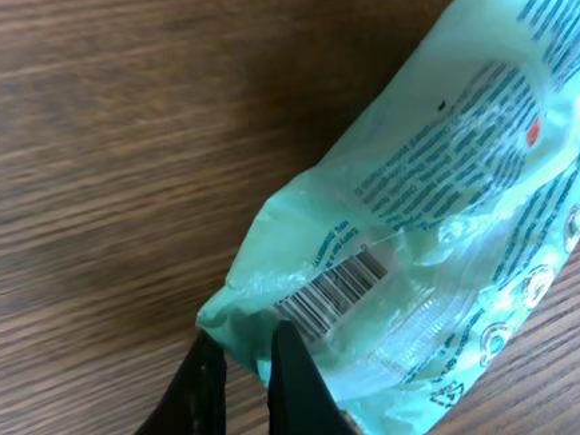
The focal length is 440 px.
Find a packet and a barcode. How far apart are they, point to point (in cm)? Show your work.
Packet: pixel (410, 243), depth ≈ 8.5 cm
Barcode: pixel (316, 307), depth ≈ 8.6 cm
Gap across the image ≈ 2.2 cm
Depth gap = 8.6 − 8.5 = 0.1 cm
Total distance = √(gap across the image² + depth gap²) = √(2.2² + 0.1²) = 2.2 cm
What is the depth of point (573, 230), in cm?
10.5
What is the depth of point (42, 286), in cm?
9.2
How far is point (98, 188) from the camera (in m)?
0.09
